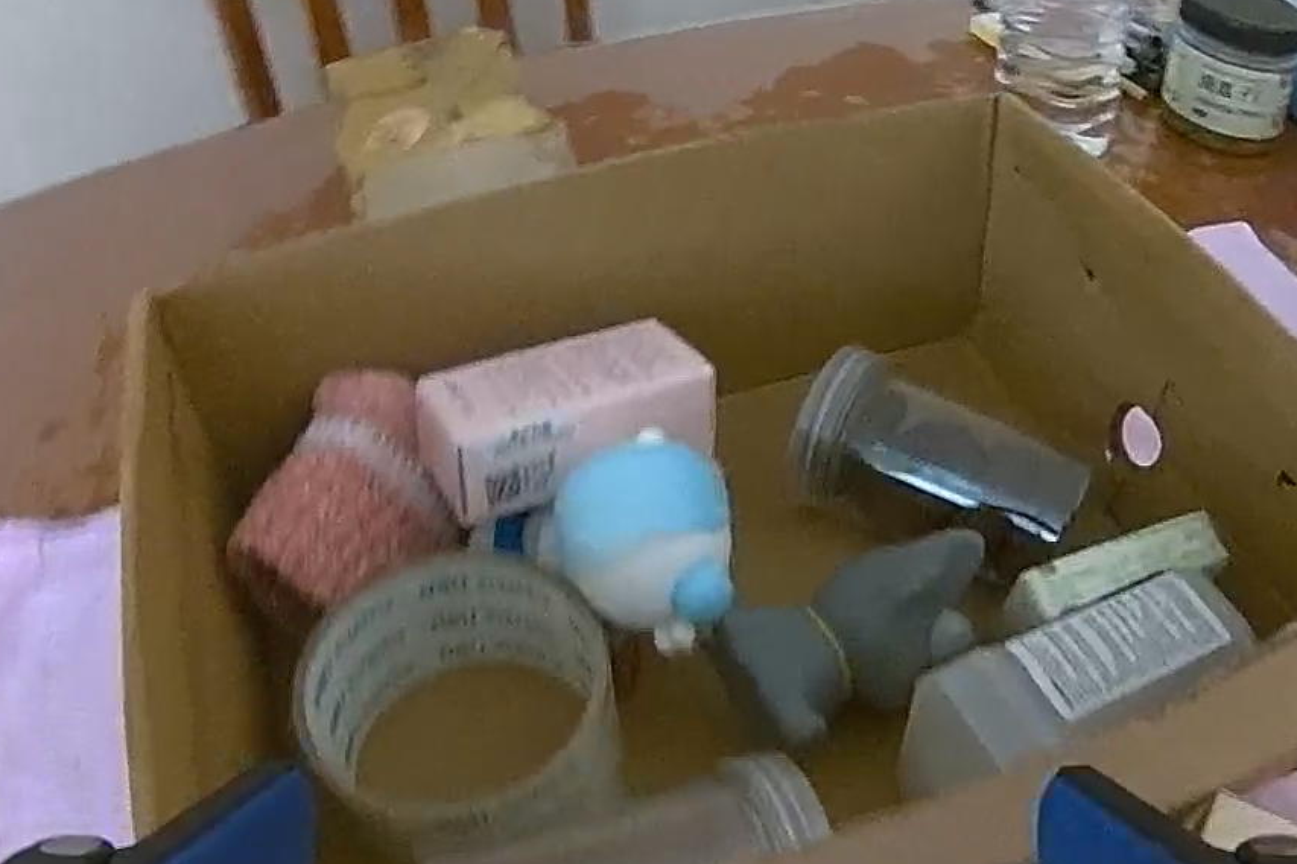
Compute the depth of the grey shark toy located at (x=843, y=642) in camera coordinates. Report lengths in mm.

290 millimeters

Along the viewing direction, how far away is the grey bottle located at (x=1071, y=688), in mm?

247 millimeters

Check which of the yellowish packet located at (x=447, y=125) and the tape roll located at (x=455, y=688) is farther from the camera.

The yellowish packet

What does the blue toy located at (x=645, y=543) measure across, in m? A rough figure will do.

0.05 meters

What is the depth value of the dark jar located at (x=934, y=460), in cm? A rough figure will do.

33 centimeters

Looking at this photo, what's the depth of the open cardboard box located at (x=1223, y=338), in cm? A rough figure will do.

29 centimeters

